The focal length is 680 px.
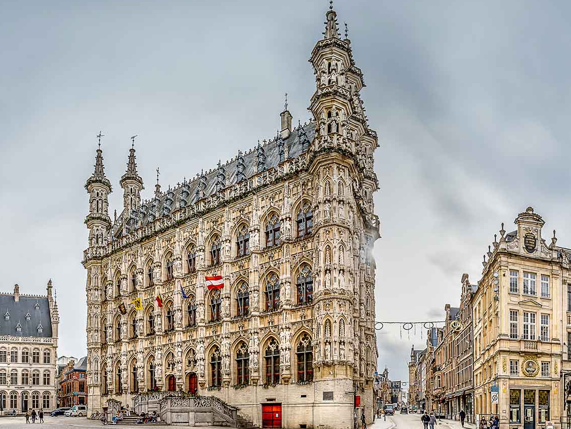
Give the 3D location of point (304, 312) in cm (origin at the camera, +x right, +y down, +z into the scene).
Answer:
(126, 663, 4581)

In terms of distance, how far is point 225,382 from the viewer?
50.0 metres

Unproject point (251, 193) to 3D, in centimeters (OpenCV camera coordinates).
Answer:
(-261, -157, 5132)

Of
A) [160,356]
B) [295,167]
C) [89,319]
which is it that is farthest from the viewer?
[89,319]

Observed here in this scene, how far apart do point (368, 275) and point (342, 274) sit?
1519cm

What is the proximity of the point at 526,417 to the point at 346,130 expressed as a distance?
24.7 m

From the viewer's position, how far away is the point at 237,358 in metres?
50.2

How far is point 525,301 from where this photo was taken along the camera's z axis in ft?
168

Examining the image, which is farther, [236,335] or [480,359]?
[480,359]

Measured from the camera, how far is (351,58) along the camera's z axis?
51.8m

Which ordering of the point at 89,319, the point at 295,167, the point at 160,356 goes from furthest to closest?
the point at 89,319, the point at 160,356, the point at 295,167

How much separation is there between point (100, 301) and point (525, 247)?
1609 inches

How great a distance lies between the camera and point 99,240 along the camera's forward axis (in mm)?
71023

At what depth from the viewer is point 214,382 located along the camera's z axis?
52381 millimetres

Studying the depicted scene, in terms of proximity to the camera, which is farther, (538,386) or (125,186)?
(125,186)

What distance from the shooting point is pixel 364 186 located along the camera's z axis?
196 ft

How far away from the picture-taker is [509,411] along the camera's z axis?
49.2 meters

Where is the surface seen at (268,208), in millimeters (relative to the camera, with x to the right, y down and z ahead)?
(-1280, -449, 50211)

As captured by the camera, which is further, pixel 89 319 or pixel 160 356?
pixel 89 319

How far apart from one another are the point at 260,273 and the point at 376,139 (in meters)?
20.2

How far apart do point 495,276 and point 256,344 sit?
19053 mm

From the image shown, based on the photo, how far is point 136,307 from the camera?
200 ft

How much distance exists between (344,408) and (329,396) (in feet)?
3.94
